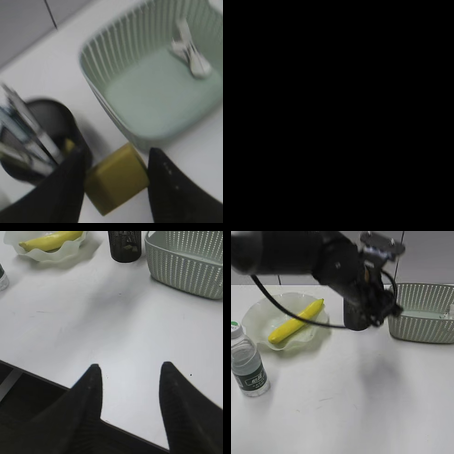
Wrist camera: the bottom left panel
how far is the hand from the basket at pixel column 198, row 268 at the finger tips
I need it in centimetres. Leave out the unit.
33.4
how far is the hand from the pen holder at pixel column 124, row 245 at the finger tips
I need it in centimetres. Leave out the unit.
44.9
